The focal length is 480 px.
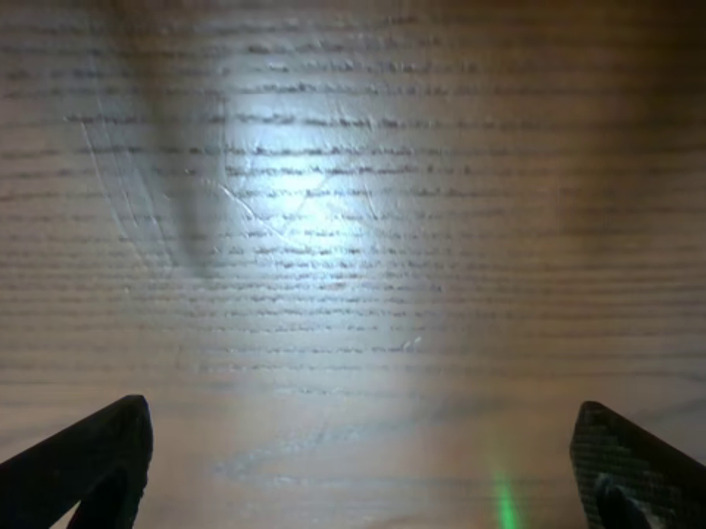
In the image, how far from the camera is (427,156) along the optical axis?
0.092 meters

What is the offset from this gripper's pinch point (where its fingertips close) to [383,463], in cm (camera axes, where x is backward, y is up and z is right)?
(-8.7, -4.2, 1.0)

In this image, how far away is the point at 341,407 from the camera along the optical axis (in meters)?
0.154

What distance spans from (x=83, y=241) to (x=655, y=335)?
149mm

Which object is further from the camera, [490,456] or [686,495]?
[490,456]

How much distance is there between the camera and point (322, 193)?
0.097m

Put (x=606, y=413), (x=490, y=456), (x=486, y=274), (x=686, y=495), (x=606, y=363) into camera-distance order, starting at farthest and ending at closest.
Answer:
(x=490, y=456) > (x=606, y=363) > (x=486, y=274) > (x=606, y=413) > (x=686, y=495)

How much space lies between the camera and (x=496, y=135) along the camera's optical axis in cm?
8.9

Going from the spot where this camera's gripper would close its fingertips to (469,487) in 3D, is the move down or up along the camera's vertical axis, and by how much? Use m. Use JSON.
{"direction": "down", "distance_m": 0.060}

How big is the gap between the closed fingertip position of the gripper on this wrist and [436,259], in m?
0.043

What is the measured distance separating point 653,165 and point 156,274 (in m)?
0.110

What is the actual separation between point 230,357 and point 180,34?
0.282 feet

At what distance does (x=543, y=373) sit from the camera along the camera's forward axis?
14.4 cm

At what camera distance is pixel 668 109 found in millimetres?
86

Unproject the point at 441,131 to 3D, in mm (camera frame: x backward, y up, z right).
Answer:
(-88, 25, 17)

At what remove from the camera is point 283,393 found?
0.481ft

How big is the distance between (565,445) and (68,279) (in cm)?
17.3

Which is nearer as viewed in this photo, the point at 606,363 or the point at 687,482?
the point at 687,482

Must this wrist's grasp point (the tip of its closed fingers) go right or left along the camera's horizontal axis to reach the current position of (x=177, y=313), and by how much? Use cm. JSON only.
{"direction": "left", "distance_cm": 4.6}

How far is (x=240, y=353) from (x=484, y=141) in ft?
0.279

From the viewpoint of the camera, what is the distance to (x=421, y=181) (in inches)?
3.76

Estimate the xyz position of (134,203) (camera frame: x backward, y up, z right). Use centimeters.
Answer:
(-9.8, 1.2, -4.4)

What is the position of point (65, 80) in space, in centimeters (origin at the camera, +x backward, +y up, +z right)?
(-8.0, 3.1, -4.8)

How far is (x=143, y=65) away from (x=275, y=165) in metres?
0.028

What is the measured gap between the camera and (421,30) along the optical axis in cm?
7.6

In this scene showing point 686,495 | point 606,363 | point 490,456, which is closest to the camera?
point 686,495

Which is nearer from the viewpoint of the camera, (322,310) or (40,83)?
(40,83)
